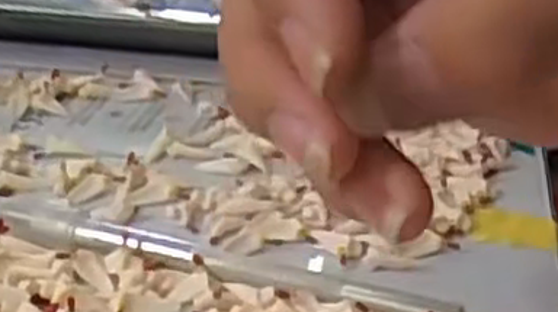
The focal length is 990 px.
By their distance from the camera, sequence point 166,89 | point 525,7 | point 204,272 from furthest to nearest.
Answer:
1. point 166,89
2. point 204,272
3. point 525,7

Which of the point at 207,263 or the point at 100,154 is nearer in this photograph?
the point at 207,263

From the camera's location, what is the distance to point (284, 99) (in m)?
0.154

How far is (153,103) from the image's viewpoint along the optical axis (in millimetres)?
373

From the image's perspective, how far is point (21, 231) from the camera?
0.866 ft

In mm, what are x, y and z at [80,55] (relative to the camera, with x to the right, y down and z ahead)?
(-82, -42, 423)

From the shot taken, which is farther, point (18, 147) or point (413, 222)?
point (18, 147)

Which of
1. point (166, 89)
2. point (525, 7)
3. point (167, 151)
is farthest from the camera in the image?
point (166, 89)

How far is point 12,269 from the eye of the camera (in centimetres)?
25.1

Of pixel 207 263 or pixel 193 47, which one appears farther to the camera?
pixel 193 47

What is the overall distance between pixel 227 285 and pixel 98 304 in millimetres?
32

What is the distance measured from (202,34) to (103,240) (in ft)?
0.497

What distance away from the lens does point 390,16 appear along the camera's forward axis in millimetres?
192

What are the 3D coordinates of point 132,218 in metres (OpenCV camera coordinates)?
(-0.042, 0.018, 0.288)

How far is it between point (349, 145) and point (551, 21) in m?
0.035

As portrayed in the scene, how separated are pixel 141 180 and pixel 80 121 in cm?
6.4

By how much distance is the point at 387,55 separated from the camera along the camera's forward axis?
6.05 inches

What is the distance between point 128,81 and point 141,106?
22 millimetres

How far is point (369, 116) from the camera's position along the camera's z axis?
0.507ft

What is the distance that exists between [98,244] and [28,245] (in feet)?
0.057

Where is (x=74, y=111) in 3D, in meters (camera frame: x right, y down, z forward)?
(-0.073, -0.016, 0.362)

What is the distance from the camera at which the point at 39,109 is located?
1.167ft

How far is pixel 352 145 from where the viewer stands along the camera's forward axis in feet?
0.498
